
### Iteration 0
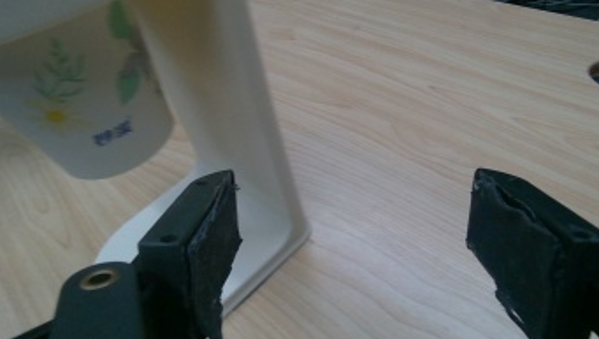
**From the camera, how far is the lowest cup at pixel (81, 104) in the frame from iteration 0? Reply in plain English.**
From where the picture was taken, the lowest cup at pixel (81, 104) in the frame from iteration 0 is about 5.5 inches away.


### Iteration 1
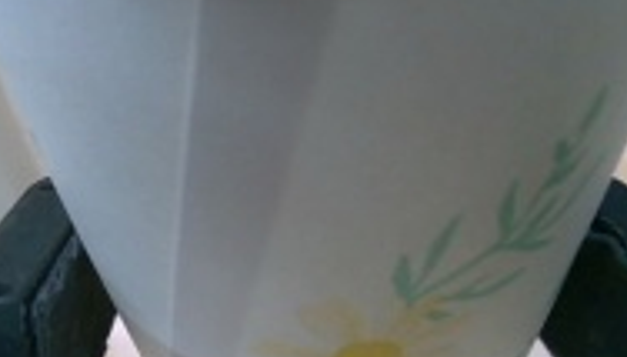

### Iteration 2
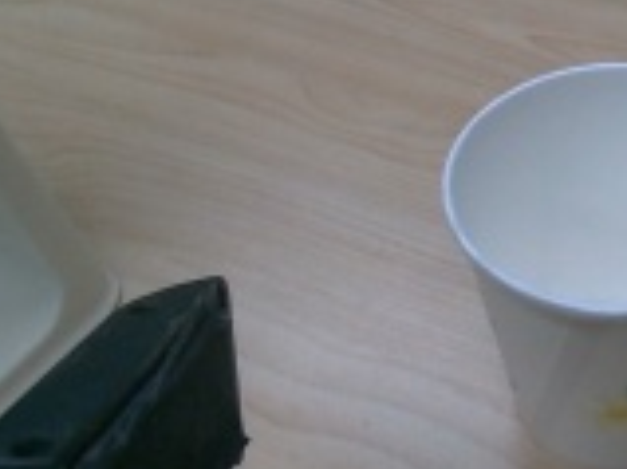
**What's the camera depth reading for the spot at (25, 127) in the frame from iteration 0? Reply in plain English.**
The spot at (25, 127) in the frame from iteration 0 lies at roughly 5.6 inches from the camera.

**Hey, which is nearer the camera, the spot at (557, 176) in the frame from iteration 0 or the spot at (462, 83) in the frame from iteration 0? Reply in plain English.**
Of the two, the spot at (557, 176) in the frame from iteration 0 and the spot at (462, 83) in the frame from iteration 0, the one nearest the camera is the spot at (557, 176) in the frame from iteration 0.

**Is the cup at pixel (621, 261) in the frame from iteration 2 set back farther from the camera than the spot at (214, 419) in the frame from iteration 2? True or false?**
true

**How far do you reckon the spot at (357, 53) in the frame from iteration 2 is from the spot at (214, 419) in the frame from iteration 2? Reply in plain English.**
The actual distance between the spot at (357, 53) in the frame from iteration 2 and the spot at (214, 419) in the frame from iteration 2 is close to 11.1 inches.

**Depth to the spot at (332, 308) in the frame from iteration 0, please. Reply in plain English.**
The depth at the spot at (332, 308) in the frame from iteration 0 is 8.4 inches.

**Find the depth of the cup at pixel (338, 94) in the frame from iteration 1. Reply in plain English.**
The camera sees the cup at pixel (338, 94) in the frame from iteration 1 at a depth of 1.8 inches.

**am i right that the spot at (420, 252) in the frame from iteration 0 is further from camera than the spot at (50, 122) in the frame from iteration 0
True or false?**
true

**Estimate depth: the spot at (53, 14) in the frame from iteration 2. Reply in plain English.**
The camera is separated from the spot at (53, 14) in the frame from iteration 2 by 17.0 inches.

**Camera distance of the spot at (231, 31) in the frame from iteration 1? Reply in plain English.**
The spot at (231, 31) in the frame from iteration 1 sits 1.6 inches from the camera.

